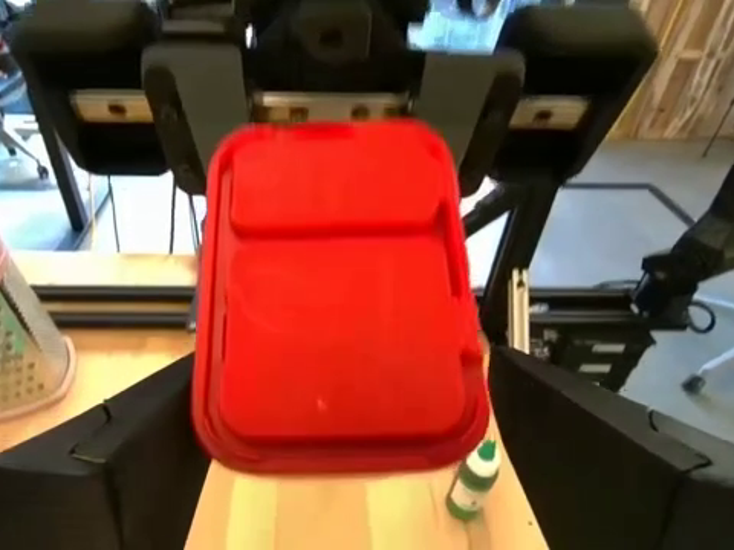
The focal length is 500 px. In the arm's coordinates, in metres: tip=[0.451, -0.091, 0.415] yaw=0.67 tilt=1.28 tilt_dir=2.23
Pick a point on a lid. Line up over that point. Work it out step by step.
Lid: at (341, 388)
Where the gripper would land: (356, 366)
Error right in the picture ≈ -0.006 m
Error up in the picture ≈ -0.025 m
Picture right, in the arm's axes = (cos(yaw), sin(yaw)) = (cos(0.67), sin(0.67)) = (0.784, 0.621)
Picture up, in the arm's axes = (-sin(yaw), cos(yaw)) = (-0.621, 0.784)
Move = error right × picture right + error up × picture up = -0.006 × (0.784, 0.621) + (-0.025) × (-0.621, 0.784) = (0.011, -0.023) m
Target = tip + move = (0.451, -0.091) + (0.011, -0.023) = (0.462, -0.114) m
Length of the move = √(0.011² + (-0.023)²) = 0.025 m
Lined up to begin with (within 0.02 m)? 0.025 ≥ 0.02, so no
